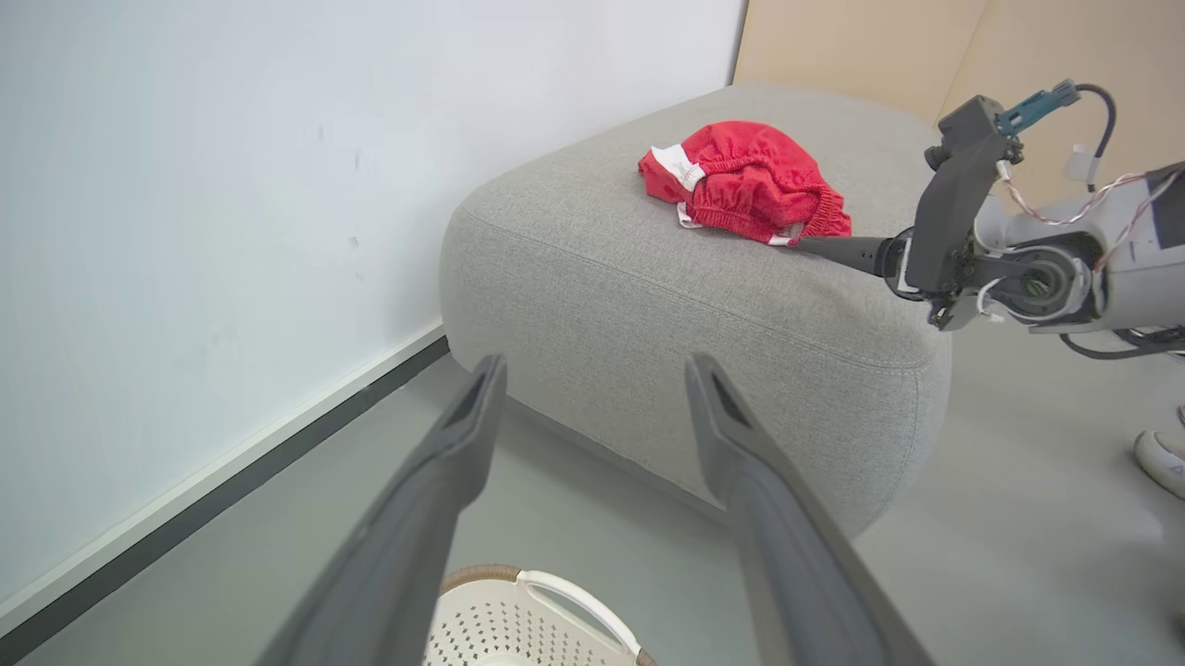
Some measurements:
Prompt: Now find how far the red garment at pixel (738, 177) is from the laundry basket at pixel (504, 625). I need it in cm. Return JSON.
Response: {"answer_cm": 47}

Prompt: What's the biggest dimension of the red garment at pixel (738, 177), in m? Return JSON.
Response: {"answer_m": 0.20}

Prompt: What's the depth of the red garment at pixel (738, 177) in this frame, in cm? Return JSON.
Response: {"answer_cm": 41}

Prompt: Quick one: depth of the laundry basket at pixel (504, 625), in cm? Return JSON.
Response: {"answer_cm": 41}

